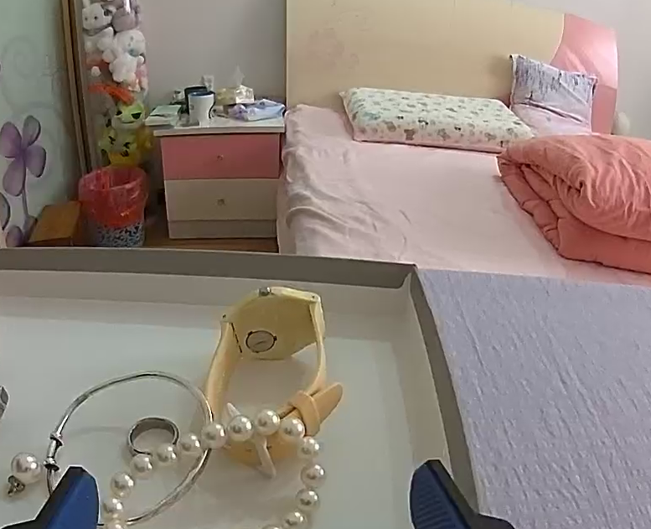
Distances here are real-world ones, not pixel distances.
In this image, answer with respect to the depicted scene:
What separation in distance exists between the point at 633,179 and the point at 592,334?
0.928m

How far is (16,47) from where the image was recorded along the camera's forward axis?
140.7cm

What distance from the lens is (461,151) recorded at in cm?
167.1

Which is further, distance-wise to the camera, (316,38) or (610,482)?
(316,38)

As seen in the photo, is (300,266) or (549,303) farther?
(549,303)

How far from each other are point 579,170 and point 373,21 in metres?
1.195

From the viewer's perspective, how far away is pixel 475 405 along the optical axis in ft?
0.764

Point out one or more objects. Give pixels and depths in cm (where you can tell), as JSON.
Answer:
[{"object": "lavender-covered table", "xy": [632, 463], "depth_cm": 20.3}, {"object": "pearl bracelet", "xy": [210, 496]}, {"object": "yellow watch", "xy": [270, 329], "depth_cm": 23.6}]

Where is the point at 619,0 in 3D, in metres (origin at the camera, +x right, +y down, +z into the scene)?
(1.416, -1.281, 1.922)

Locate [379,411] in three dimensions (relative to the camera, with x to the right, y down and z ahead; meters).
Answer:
(0.025, 0.064, 0.222)

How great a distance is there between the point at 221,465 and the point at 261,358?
6.6cm

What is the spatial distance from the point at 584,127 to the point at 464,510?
7.372ft

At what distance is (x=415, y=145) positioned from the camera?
1.686 meters

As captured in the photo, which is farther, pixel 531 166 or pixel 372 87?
pixel 372 87

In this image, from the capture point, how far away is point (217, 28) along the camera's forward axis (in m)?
1.930

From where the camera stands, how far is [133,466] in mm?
161

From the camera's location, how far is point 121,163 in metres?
1.931

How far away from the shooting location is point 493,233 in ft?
3.806
